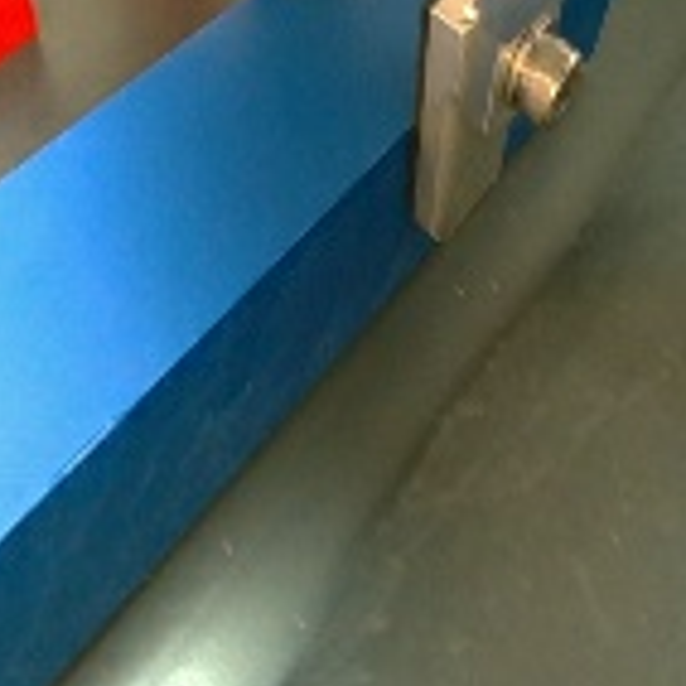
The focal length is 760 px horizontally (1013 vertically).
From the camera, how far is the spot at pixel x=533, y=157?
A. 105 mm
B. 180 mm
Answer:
B
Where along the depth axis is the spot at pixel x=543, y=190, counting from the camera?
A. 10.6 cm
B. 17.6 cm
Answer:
B
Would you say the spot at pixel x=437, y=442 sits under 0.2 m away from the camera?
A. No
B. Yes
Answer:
B
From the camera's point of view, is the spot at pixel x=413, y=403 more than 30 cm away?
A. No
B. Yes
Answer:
A
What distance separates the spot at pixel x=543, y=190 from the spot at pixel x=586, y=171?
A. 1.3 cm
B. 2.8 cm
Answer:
A
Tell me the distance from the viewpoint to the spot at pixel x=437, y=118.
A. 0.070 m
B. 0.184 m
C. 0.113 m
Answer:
C
